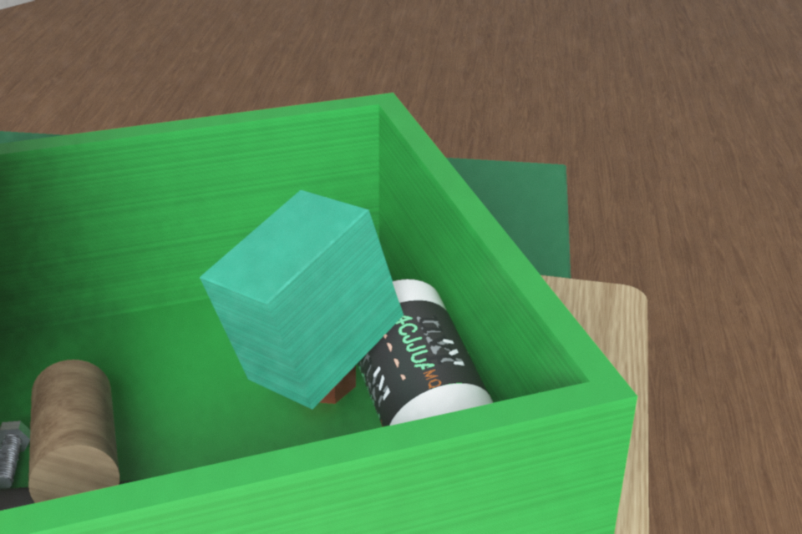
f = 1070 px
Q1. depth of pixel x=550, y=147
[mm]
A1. 2675 mm.

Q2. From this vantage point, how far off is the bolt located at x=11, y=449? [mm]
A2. 537 mm.

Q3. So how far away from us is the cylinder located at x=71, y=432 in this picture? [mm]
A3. 482 mm.

